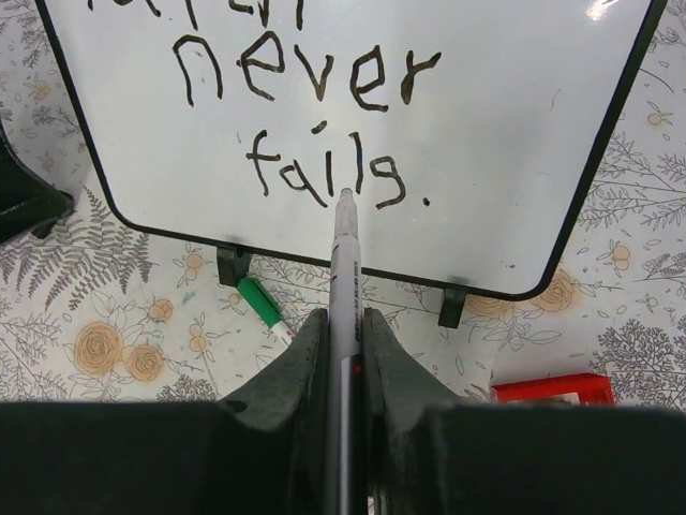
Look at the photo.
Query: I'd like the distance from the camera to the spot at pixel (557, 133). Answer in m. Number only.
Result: 0.221
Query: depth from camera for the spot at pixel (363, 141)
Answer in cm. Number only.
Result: 24.9
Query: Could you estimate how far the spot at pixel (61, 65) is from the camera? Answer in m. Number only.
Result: 0.267
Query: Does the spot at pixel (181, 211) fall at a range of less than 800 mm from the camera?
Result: yes
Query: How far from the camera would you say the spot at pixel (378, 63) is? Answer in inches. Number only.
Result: 8.7
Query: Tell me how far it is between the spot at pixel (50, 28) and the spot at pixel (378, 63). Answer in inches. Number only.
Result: 7.2
